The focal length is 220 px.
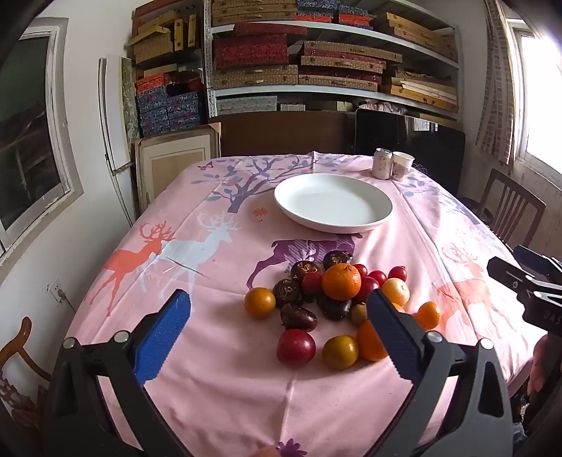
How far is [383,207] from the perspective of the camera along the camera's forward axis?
43.0 cm

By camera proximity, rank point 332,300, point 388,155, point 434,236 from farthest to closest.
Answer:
point 388,155 > point 434,236 > point 332,300

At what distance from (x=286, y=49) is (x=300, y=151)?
2.235ft

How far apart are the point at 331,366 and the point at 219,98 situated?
1.506m

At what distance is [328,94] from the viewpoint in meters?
1.253

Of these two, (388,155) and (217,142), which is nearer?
(388,155)

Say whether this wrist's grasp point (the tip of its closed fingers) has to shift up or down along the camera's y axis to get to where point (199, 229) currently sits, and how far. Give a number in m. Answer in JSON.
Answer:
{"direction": "up", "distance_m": 0.039}

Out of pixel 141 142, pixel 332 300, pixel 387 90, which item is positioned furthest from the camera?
pixel 141 142

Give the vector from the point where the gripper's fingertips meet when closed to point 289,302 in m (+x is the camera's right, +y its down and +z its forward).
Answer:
(0.014, 0.051, 0.122)

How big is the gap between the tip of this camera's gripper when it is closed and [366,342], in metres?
0.127

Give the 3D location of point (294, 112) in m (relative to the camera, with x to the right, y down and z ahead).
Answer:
(0.102, -0.754, 1.221)

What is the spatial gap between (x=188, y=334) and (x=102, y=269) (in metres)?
0.225

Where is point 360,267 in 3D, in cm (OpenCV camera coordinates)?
(11.4, 5.0, 28.3)

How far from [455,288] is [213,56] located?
157.6 centimetres

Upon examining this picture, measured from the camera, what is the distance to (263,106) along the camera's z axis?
1.245m

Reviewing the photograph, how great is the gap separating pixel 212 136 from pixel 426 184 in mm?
1209

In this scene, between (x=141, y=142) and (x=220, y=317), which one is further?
(x=141, y=142)

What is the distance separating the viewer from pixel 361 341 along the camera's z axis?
0.610 feet

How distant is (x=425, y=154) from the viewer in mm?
1198

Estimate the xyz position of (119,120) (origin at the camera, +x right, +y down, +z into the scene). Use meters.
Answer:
(-1.099, -0.774, 1.051)

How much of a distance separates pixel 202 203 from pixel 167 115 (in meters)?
1.256

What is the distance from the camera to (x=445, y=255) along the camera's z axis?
318 millimetres

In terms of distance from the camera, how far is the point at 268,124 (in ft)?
4.146

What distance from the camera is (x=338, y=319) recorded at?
0.786 feet

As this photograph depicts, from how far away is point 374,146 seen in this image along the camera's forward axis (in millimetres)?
1215

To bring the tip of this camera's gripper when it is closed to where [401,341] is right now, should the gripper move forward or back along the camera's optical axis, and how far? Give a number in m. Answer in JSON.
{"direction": "back", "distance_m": 0.064}
